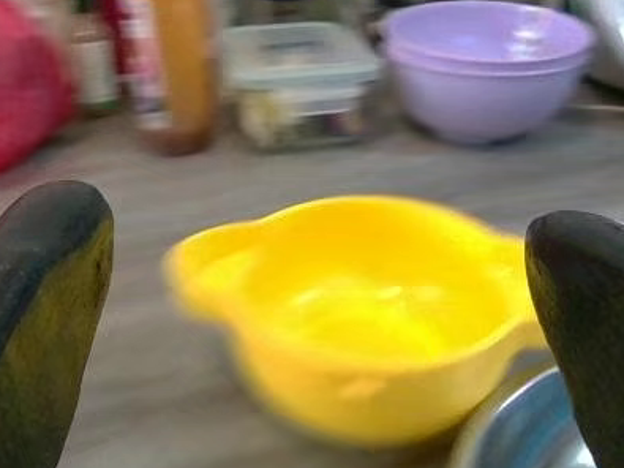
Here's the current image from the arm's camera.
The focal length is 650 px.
1. i need the depth for the surface at (x=56, y=378)
approx. 7.6 cm
2. Looking at this photo, what's the depth of the surface at (x=457, y=89)?
approx. 41.1 cm
3. Between the surface at (x=616, y=459) and the surface at (x=244, y=384), which is at greater depth?
the surface at (x=244, y=384)
4. What's the camera depth reading for the surface at (x=229, y=347)?
approx. 26.8 cm
5. How much distance separates the camera from the surface at (x=93, y=209)?
approx. 9.0 cm
